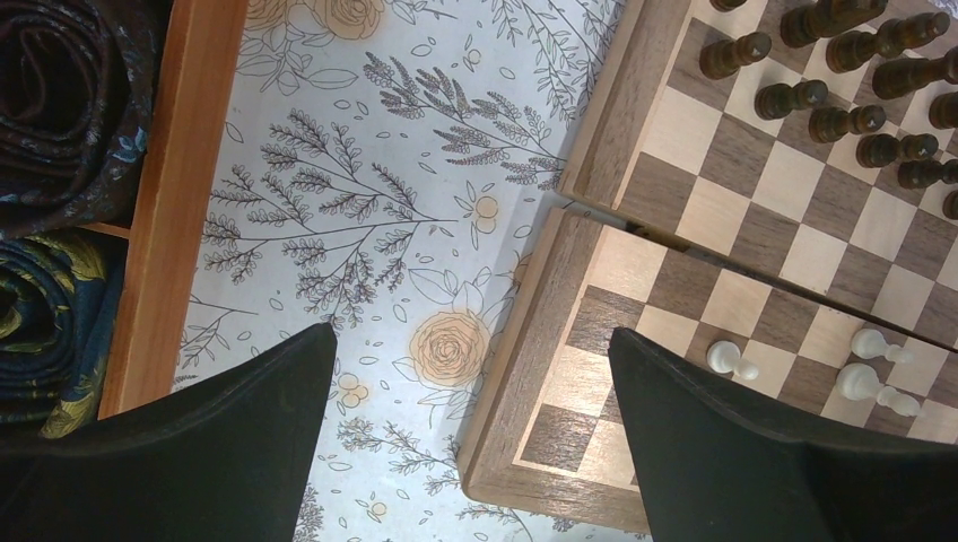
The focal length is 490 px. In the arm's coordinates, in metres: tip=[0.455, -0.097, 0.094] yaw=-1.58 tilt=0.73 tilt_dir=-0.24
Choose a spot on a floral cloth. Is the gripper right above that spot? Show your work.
Floral cloth: pixel (81, 45)
Going straight down, the gripper lands at: (441, 285)
Offset right in the image ≈ -0.123 m
Offset up in the image ≈ 0.092 m
Image right, in the arm's axes = (cos(yaw), sin(yaw)) = (cos(-1.58), sin(-1.58)) = (-0.009, -1.000)
Image up, in the arm's axes = (-sin(yaw), cos(yaw)) = (1.000, -0.009)
Move = offset right · image right + offset up · image up = -0.123 · (-0.009, -1.000) + 0.092 · (1.000, -0.009) = (0.093, 0.122) m
New position = tip + move = (0.455, -0.097) + (0.093, 0.122) = (0.548, 0.025) m
Distance to move = √(0.093² + 0.122²) = 0.153 m
Lined up (within 0.02 m)? 0.153 ≥ 0.02, so no
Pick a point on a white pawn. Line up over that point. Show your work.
White pawn: pixel (723, 356)
Going straight down, the gripper lands at: (441, 285)
Offset right in the image ≈ 0.131 m
Offset up in the image ≈ -0.034 m
Image right, in the arm's axes = (cos(yaw), sin(yaw)) = (cos(-1.58), sin(-1.58)) = (-0.009, -1.000)
Image up, in the arm's axes = (-sin(yaw), cos(yaw)) = (1.000, -0.009)
Move = offset right · image right + offset up · image up = 0.131 · (-0.009, -1.000) + (-0.034) · (1.000, -0.009) = (-0.035, -0.131) m
New position = tip + move = (0.455, -0.097) + (-0.035, -0.131) = (0.420, -0.228) m
Distance to move = √((-0.035)² + (-0.131)²) = 0.136 m
Lined up already (within 0.02 m)? 0.136 ≥ 0.02, so no
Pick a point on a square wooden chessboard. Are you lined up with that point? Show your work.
Square wooden chessboard: pixel (543, 456)
Going straight down, the gripper lands at: (441, 285)
Offset right in the image ≈ 0.046 m
Offset up in the image ≈ -0.081 m
Image right, in the arm's axes = (cos(yaw), sin(yaw)) = (cos(-1.58), sin(-1.58)) = (-0.009, -1.000)
Image up, in the arm's axes = (-sin(yaw), cos(yaw)) = (1.000, -0.009)
Move = offset right · image right + offset up · image up = 0.046 · (-0.009, -1.000) + (-0.081) · (1.000, -0.009) = (-0.081, -0.045) m
New position = tip + move = (0.455, -0.097) + (-0.081, -0.045) = (0.374, -0.142) m
Distance to move = √((-0.081)² + (-0.045)²) = 0.093 m
Lined up (within 0.02 m)? 0.093 ≥ 0.02, so no
